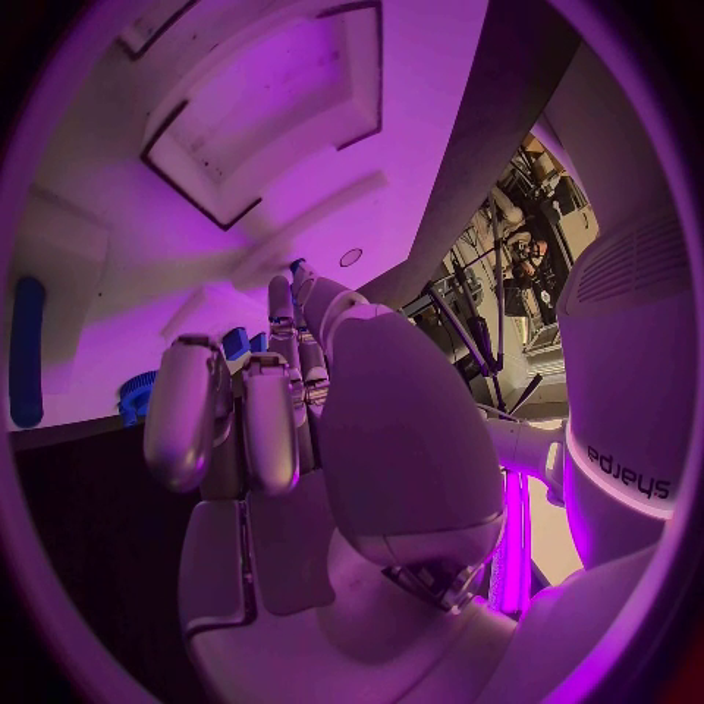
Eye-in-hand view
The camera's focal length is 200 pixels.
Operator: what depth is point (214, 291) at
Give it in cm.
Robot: 10.9 cm
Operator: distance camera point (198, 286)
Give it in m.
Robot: 0.098 m
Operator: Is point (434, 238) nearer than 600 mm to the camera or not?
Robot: yes
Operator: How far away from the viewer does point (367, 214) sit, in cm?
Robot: 12.5 cm
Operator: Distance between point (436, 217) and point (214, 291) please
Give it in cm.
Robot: 22.5 cm
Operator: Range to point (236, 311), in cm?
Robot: 14.1 cm
